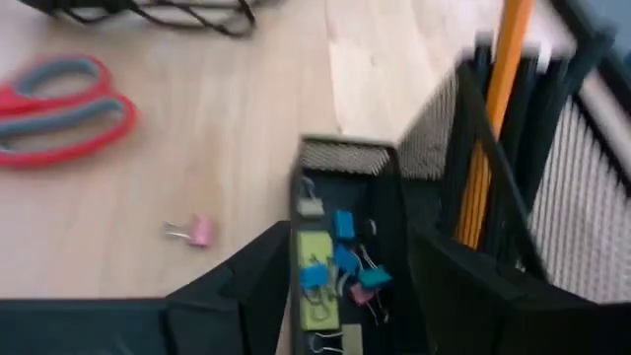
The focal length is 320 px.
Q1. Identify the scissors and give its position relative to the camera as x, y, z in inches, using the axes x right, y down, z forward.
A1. (-5.8, -1.3, 6.5)

